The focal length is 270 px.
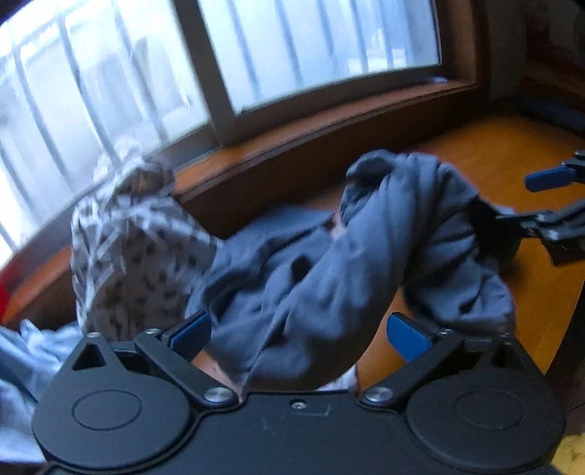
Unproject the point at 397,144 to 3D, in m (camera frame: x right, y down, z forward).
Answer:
(0.213, -0.248, 0.533)

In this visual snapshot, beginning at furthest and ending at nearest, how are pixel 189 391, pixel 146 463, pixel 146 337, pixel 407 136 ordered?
pixel 407 136 → pixel 146 337 → pixel 189 391 → pixel 146 463

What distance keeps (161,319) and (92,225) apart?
0.459ft

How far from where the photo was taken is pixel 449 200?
179mm

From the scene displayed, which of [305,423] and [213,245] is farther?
[213,245]

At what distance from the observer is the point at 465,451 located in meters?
0.038

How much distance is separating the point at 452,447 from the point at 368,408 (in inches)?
0.93

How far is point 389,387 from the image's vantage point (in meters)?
0.064

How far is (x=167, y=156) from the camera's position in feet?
1.383

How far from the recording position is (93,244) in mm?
242

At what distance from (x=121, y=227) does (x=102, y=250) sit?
0.034 m

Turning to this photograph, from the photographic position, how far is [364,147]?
499 mm

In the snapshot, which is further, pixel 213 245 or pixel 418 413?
pixel 213 245

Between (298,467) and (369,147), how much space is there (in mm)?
551

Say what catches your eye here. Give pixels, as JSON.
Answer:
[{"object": "wooden table", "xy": [541, 303]}, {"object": "dark blue garment", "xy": [384, 234]}, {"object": "light blue garment", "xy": [22, 351]}]

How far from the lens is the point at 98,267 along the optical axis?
0.788 feet

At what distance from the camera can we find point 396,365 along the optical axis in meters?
0.209

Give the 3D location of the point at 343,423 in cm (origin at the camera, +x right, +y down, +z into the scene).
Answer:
(1.0, 3.7, 5.3)
